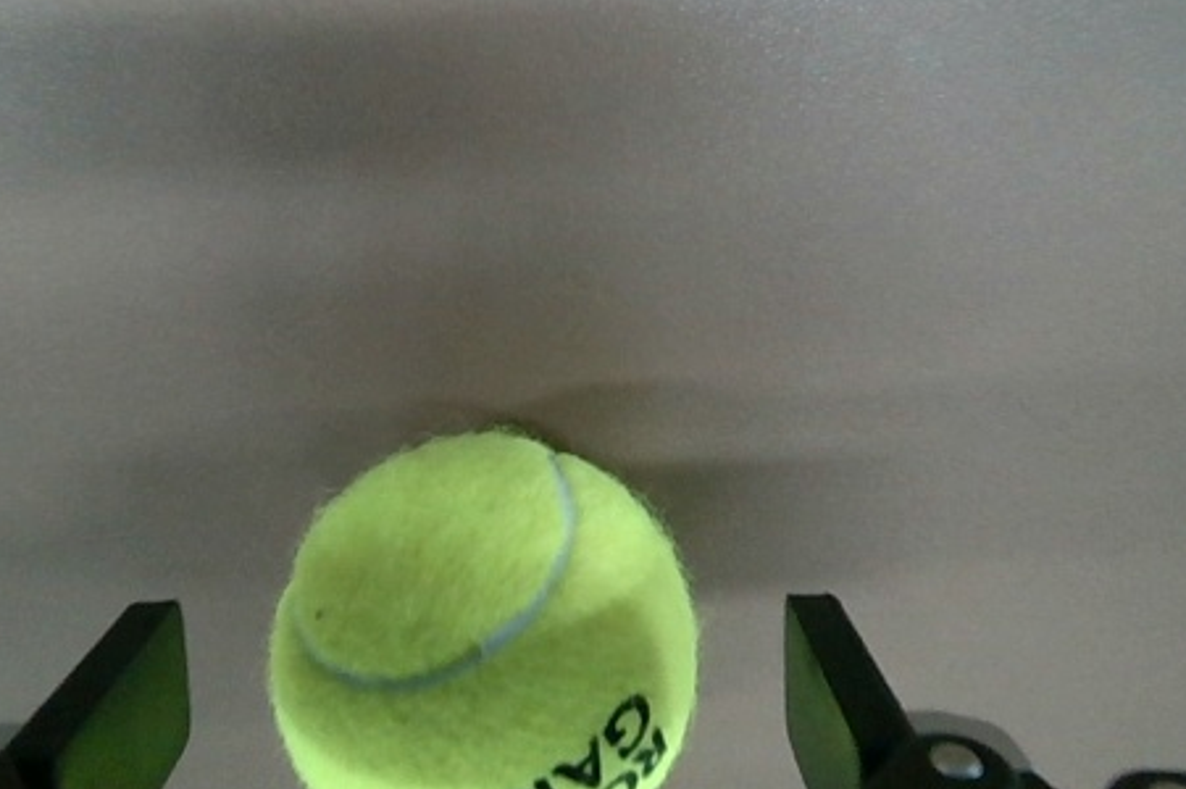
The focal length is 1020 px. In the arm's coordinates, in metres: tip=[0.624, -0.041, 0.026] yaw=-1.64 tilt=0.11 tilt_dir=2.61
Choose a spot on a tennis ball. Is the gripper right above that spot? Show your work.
Tennis ball: pixel (485, 648)
Going straight down, the gripper lands at: (486, 616)
Gap right in the image ≈ 0.002 m
Gap up in the image ≈ 0.008 m (measured parallel to the ground, though from here the point appears below the landing spot)
Image right, in the arm's axes = (cos(yaw), sin(yaw)) = (cos(-1.64), sin(-1.64)) = (-0.069, -0.998)
Image up, in the arm's axes = (-sin(yaw), cos(yaw)) = (0.998, -0.069)
Move = gap right × image right + gap up × image up = 0.002 × (-0.069, -0.998) + 0.008 × (0.998, -0.069) = (0.008, -0.003) m
Target = tip + move = (0.624, -0.041) + (0.008, -0.003) = (0.632, -0.044) m
Length of the move = √(0.008² + (-0.003)²) = 0.009 m
Lined up (within 0.02 m)? 0.009 < 0.02, so yes
